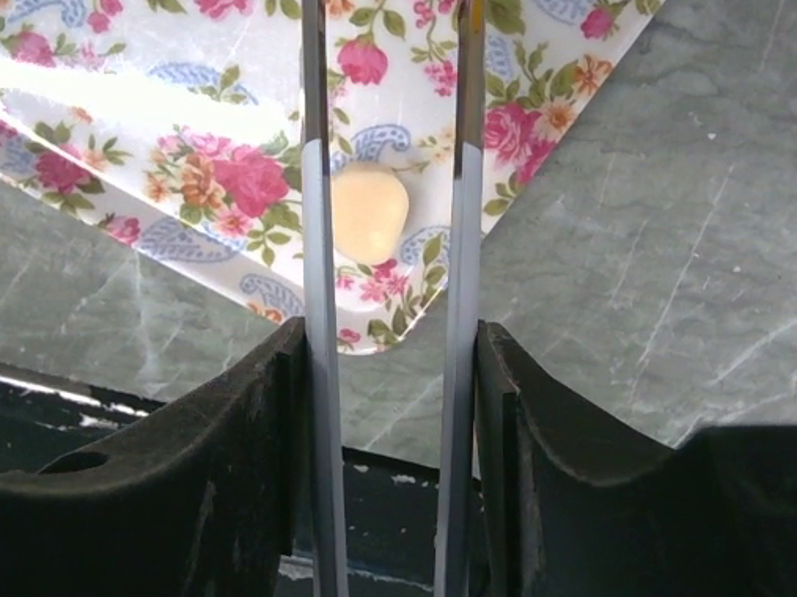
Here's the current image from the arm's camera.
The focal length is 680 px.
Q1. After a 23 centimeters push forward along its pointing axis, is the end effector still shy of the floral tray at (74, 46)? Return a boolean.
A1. false

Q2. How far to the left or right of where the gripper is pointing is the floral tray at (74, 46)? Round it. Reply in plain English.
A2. Measured sideways from the fingers, the position of the floral tray at (74, 46) is 11 centimeters left.

